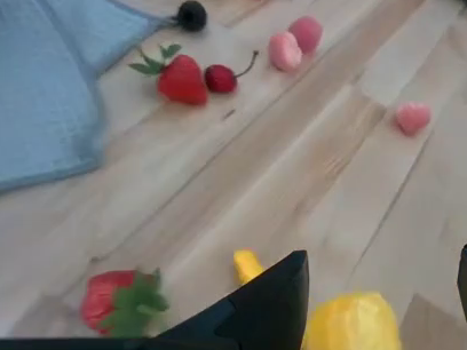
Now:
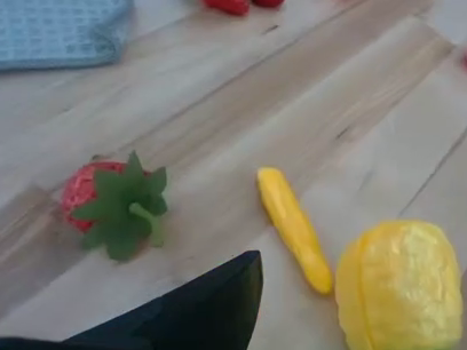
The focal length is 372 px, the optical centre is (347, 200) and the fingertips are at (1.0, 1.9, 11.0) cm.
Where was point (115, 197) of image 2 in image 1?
[126, 304]
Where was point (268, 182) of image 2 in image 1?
[243, 265]
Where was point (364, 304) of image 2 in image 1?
out of view
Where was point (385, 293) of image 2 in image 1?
out of view
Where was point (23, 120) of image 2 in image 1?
[24, 235]
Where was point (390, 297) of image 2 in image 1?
out of view
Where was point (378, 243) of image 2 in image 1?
[335, 316]
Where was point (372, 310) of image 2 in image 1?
out of view
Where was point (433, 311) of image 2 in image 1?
out of view
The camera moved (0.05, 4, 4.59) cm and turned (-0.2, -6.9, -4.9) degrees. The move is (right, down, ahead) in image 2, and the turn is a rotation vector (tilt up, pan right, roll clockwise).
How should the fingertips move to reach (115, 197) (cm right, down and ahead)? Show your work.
Same point in image 1: (126, 304)
Lens distortion: small
Without the rotation = (126, 304) rotated by (0.2, 6.9, 4.9) degrees = (176, 280)
Parallax in y = 280 - 197 = 83 px
Pixels from centre = 280 - 200 = 80 px
Depth = (focal length · move down - pixels from centre · move ahead) / parallax = (372 · 4 - 80 · 4.59) / 83 = (1488 - 367.2) / 83 = 1120.8 / 83 = 13.5 cm
Right of the camera = (x - centre x) · depth / focal length = (115 - 347) · 13.5 / 372 = -8.4 cm
Down from the camera = (y - centre y) · depth / focal length = (197 - 200) · 13.5 / 372 = -0.1 cm
Offset = (right, down, depth) - fingertips = (-8.4, -0.1, 13.5) - (1.0, 1.9, 11.0) = (-9.4, -2.0, 2.5) cm
If I closed now, would that point be between the fingertips? no
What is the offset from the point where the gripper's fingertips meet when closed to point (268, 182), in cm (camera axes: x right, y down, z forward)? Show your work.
Same point in image 1: (243, 265)
Lens distortion: small
Without the rotation = (243, 265) rotated by (0.2, 6.9, 4.9) degrees = (285, 255)
Parallax in y = 255 - 182 = 73 px
Pixels from centre = 255 - 200 = 55 px
Depth = (focal length · move down - pixels from centre · move ahead) / parallax = (372 · 4 - 55 · 4.59) / 73 = (1488 - 252.45) / 73 = 1235.55 / 73 = 16.9 cm
Right of the camera = (x - centre x) · depth / focal length = (268 - 347) · 16.9 / 372 = -3.6 cm
Down from the camera = (y - centre y) · depth / focal length = (182 - 200) · 16.9 / 372 = -0.8 cm
Offset = (right, down, depth) - fingertips = (-3.6, -0.8, 16.9) - (1.0, 1.9, 11.0) = (-4.6, -2.7, 5.9) cm
If I closed now, would that point be between the fingertips? no
